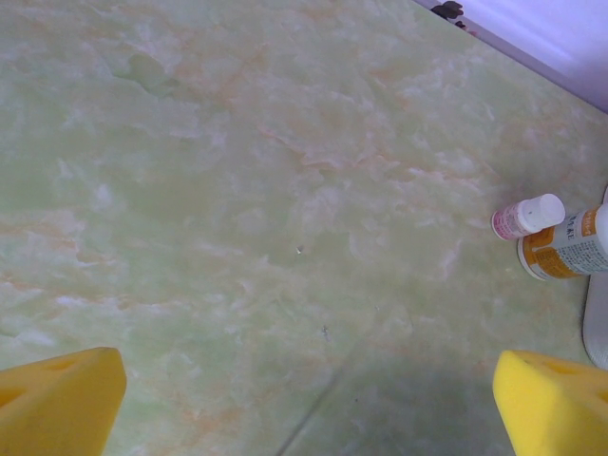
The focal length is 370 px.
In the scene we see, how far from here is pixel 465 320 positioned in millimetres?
303

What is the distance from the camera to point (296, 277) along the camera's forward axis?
0.891ft

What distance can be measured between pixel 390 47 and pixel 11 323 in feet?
1.21

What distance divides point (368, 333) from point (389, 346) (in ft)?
0.07

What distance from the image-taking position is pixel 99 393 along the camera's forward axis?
0.278 ft

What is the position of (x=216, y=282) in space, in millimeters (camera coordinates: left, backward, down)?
(60, -254, 37)

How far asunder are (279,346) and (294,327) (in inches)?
0.64

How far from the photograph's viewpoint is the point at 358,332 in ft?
0.90

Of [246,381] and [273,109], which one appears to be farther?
[273,109]

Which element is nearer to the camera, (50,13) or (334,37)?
(50,13)

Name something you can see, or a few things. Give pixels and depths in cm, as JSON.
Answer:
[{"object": "orange-labelled bottle", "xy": [565, 249], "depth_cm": 29.2}]

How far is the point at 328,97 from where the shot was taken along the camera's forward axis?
0.32 meters

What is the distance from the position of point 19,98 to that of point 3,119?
18 millimetres

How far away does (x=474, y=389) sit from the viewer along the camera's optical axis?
11.41 inches

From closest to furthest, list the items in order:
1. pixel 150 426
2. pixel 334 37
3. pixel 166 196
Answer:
pixel 150 426 < pixel 166 196 < pixel 334 37

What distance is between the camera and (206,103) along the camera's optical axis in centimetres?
28.6

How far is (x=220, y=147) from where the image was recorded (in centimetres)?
28.1

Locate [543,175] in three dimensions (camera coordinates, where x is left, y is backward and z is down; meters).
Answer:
(-0.241, -0.372, -0.053)
